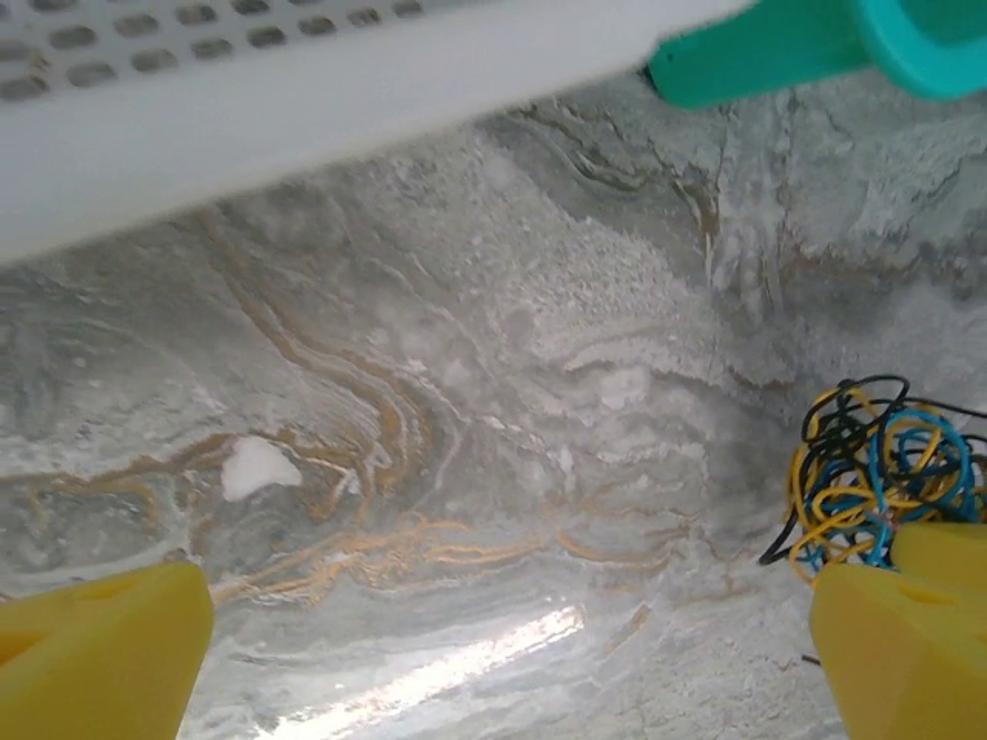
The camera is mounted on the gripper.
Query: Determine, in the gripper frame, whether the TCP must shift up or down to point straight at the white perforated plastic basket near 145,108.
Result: up
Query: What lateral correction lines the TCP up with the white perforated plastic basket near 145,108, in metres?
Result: left: 0.047
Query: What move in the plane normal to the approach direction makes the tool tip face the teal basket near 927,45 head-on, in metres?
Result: right: 0.102 / up: 0.080
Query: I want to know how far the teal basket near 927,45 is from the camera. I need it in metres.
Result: 0.146
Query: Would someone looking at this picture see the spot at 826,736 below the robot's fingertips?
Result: yes
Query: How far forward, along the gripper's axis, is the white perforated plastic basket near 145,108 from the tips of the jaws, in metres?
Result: 0.014
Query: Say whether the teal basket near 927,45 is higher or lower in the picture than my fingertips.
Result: higher
